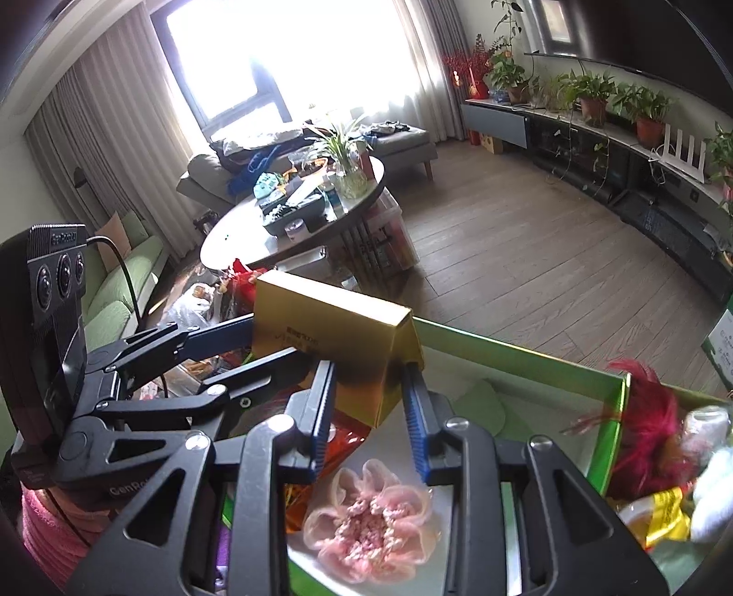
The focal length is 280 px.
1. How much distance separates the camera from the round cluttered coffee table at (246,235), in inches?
Maybe 34.3 in.
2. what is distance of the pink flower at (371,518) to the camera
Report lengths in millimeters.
151 mm from the camera.
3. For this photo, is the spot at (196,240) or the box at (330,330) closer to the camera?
the box at (330,330)
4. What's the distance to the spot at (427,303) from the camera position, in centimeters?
100.6 cm from the camera.
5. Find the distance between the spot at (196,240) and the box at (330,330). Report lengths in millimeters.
I get 2523 mm.
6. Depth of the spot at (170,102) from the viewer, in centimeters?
The camera is 129.0 cm from the spot at (170,102).
